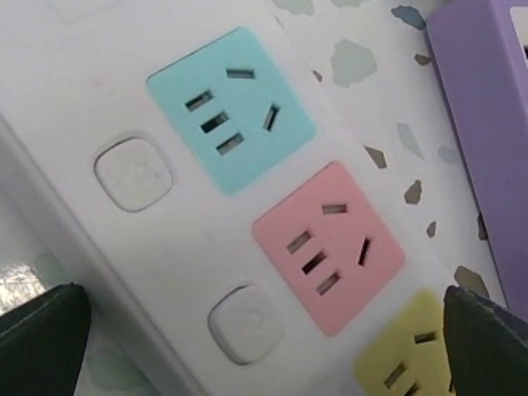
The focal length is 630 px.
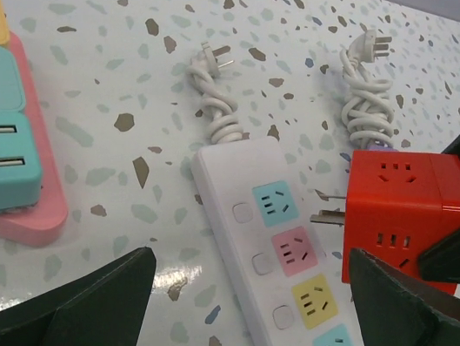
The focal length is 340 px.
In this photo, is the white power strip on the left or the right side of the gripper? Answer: right
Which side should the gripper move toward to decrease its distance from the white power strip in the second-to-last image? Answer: left
